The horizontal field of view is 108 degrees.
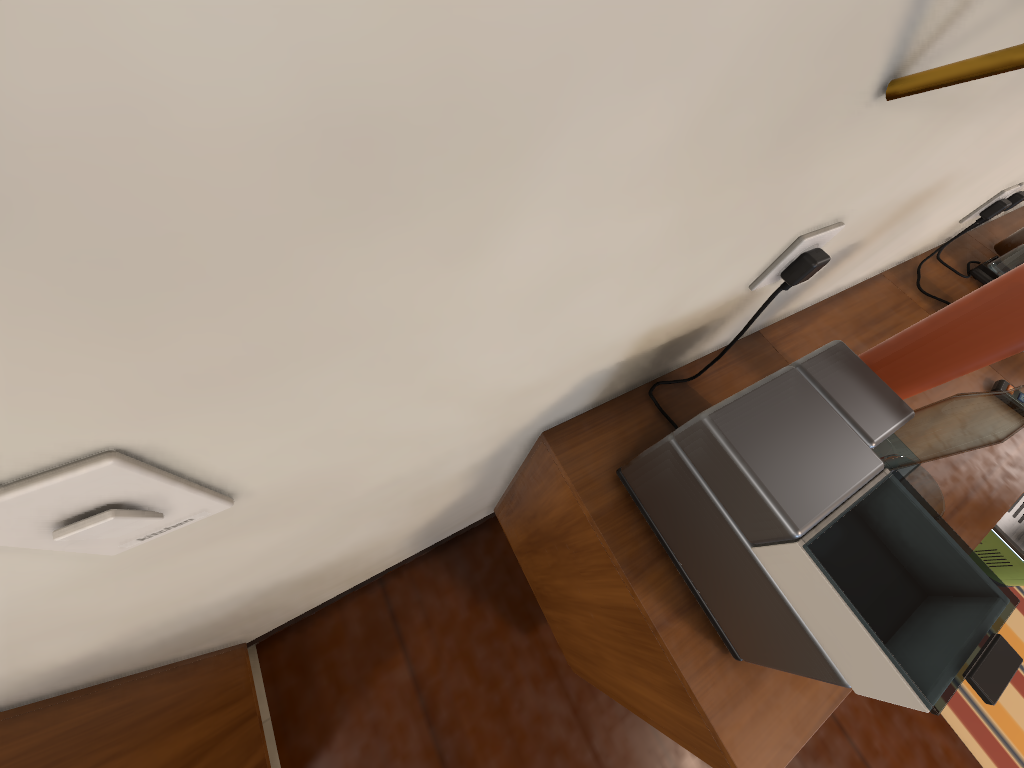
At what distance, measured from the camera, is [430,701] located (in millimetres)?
1080

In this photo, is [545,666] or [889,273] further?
[545,666]

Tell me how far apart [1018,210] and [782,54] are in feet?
6.528

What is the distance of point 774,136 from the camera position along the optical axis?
233 millimetres

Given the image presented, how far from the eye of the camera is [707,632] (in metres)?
0.500

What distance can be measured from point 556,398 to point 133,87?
0.438m

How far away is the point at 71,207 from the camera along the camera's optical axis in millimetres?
101

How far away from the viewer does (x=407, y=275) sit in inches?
7.15

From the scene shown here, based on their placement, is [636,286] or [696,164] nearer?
[696,164]

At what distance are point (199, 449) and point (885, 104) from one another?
51.4cm

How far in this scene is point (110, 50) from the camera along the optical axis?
0.083 m

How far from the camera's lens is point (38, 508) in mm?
181

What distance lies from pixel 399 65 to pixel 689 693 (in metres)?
0.667

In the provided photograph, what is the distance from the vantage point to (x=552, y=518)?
0.712m

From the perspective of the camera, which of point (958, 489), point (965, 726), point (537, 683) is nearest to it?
point (958, 489)

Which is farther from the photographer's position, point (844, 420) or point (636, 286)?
point (844, 420)

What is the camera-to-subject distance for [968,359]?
1.637 ft

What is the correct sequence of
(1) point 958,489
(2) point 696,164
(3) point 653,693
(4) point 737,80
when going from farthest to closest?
(1) point 958,489, (3) point 653,693, (2) point 696,164, (4) point 737,80

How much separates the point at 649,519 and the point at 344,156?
22.25 inches

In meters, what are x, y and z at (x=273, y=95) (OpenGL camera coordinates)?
(-0.066, 0.080, -0.102)

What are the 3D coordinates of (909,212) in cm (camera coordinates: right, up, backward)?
(61.9, 26.7, -57.6)

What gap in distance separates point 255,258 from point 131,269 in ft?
0.114

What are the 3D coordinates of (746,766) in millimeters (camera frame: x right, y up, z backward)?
(278, -454, -439)
